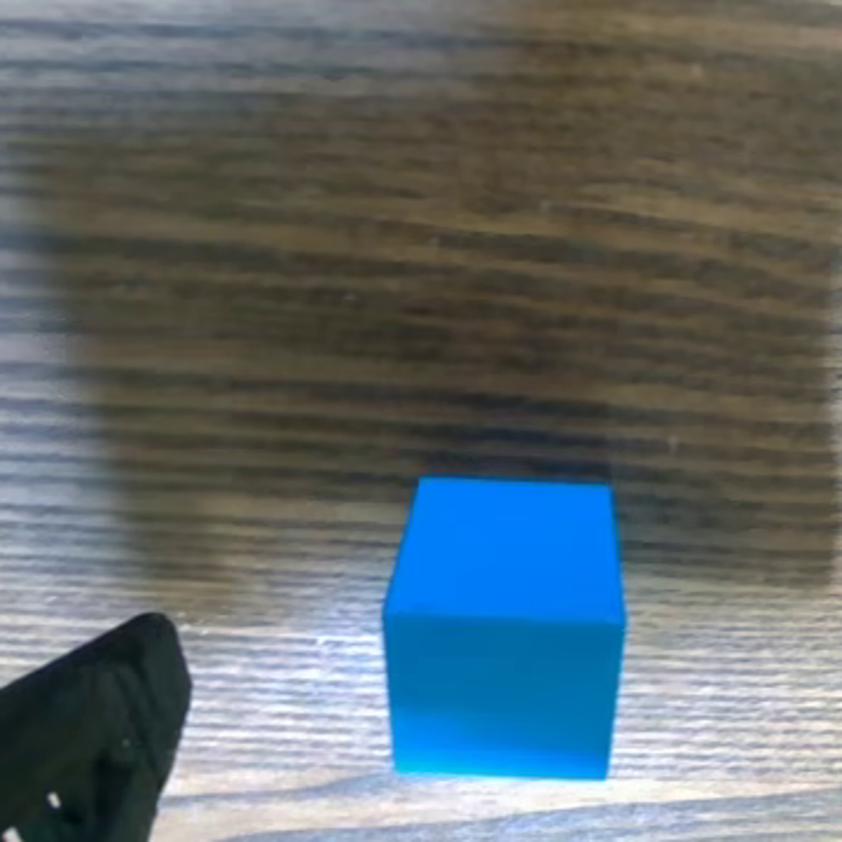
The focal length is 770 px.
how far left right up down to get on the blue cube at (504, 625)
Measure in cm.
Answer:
0.2 centimeters to the left and 1.9 centimeters up
